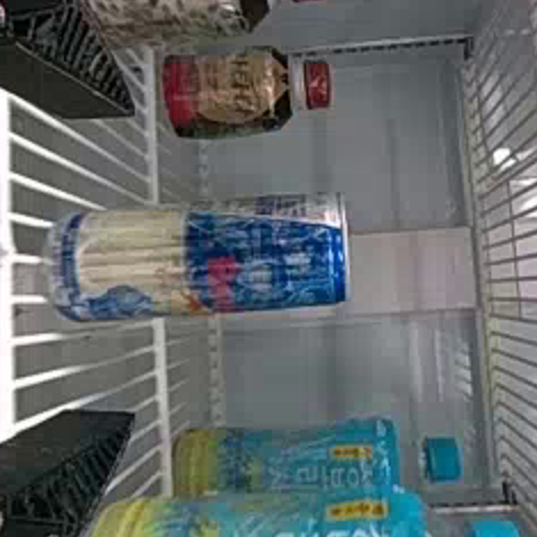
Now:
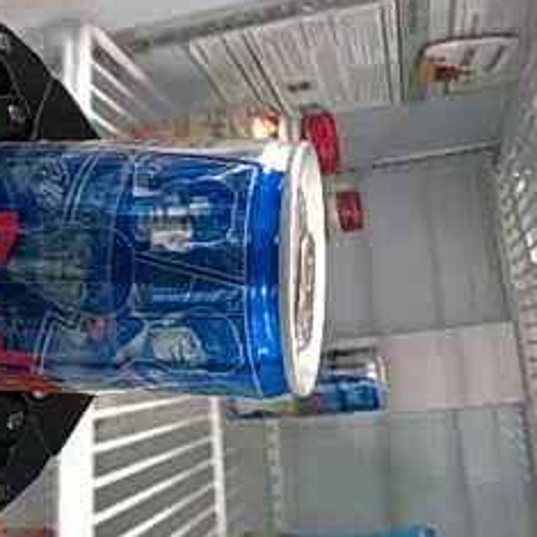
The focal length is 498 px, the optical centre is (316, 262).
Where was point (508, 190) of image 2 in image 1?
[476, 89]
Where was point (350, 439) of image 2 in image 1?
[297, 343]
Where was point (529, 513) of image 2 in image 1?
[469, 412]
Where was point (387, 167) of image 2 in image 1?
[351, 54]
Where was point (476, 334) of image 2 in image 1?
[433, 238]
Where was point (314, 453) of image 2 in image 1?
[258, 356]
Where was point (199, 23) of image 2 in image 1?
out of view
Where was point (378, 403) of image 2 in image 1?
[340, 289]
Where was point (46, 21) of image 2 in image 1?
out of view
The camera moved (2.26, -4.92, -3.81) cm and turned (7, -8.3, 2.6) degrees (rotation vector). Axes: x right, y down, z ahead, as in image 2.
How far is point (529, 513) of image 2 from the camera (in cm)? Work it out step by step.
In image 1: (469, 412)
Lens distortion: small
Without the rotation = (469, 412) rotated by (-7, 8.3, -2.6) degrees = (571, 483)
Shift in x = 571 - 529 = 42 px
Pixels from centre = 571 - 316 = 255 px
Depth = (focal length · move right - pixels from centre · move ahead) / shift = (498 · 2.26 - 255 · (-3.81)) / 42 = (1125.48 - (-971.55)) / 42 = 2097.03 / 42 = 49.9 cm
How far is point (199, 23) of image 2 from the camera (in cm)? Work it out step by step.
In image 1: out of view, so can't triangulate
Depth ≈ 31.1 cm
